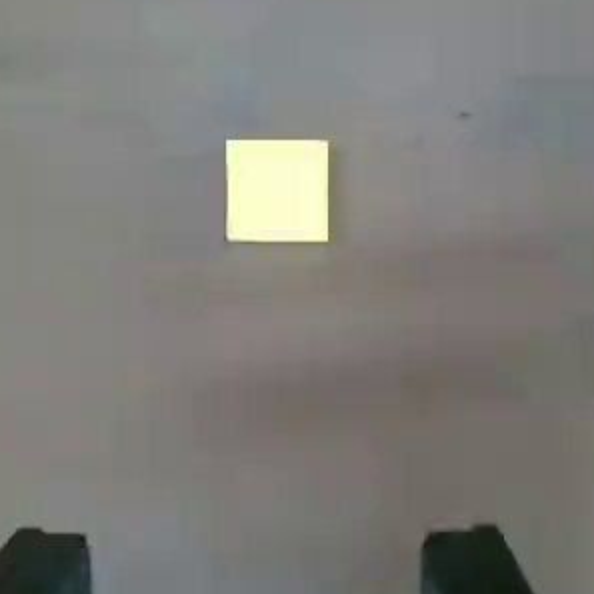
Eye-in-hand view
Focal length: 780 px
### Find the true width of the yellow cube.
5.9 cm.

### Please report the distance between the lens and the yellow cube.
46.5 cm.

